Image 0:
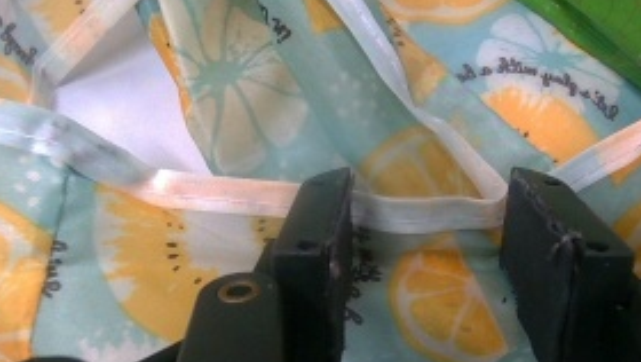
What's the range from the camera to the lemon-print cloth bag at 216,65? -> 13.5 centimetres.
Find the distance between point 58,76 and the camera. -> 16.4 centimetres.
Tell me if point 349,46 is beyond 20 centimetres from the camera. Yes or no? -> No.
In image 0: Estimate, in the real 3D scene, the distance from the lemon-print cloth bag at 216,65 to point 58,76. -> 6.1 centimetres.
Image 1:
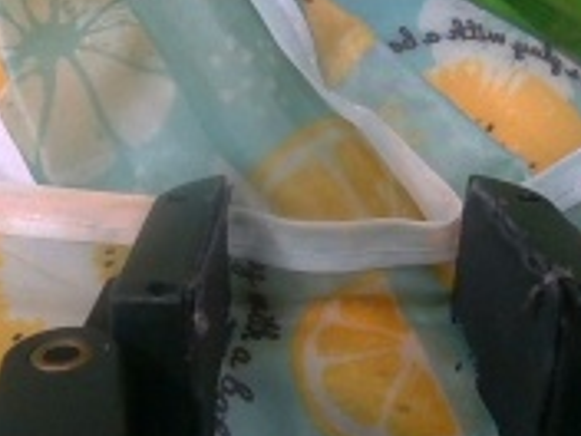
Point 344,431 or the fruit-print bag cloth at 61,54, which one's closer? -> Point 344,431.
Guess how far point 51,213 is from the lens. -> 10.8 centimetres.
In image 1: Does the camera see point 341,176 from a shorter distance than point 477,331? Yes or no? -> No.
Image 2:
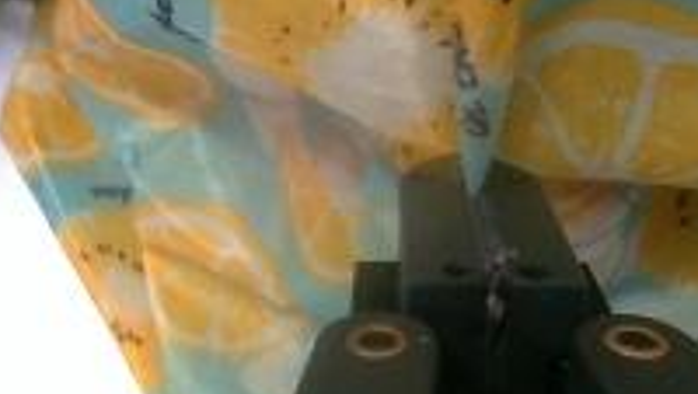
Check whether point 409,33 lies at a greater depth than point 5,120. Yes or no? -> No.
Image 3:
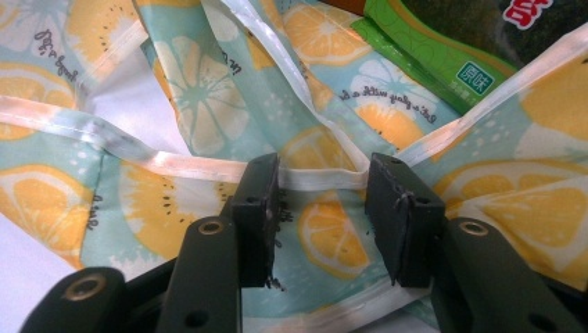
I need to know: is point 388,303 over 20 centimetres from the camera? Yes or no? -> No.
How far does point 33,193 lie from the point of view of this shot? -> 10.2 centimetres.
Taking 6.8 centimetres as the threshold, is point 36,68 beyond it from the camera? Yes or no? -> Yes.
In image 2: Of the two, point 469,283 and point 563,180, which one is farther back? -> Point 563,180.
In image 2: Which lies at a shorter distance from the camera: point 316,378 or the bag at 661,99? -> Point 316,378.
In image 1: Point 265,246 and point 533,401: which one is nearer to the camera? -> Point 533,401.
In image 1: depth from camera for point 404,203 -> 10.7 centimetres.
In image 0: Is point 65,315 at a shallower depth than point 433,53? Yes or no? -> Yes.
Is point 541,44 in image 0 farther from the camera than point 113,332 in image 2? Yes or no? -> No.
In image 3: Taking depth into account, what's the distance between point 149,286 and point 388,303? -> 6.5 centimetres.
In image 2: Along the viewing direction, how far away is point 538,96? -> 10.2 centimetres.
